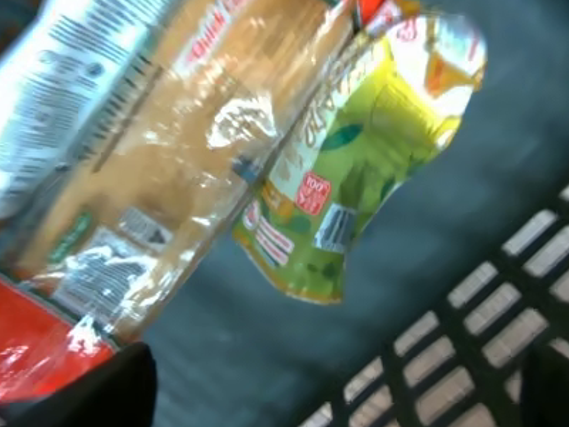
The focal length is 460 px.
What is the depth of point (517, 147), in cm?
23.2
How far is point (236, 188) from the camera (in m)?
0.20
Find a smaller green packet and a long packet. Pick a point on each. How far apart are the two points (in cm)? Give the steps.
Smaller green packet: pixel (357, 148), depth ≈ 18.1 cm
Long packet: pixel (145, 161), depth ≈ 19.6 cm
Gap in the image plane ≈ 8.9 cm
Depth gap = 19.6 - 18.1 = 1.5 cm
Distance = sqrt(gap in the image plane^2 + depth gap^2) = sqrt(8.9^2 + 1.5^2) = 9.0 cm
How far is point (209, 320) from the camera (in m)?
0.26
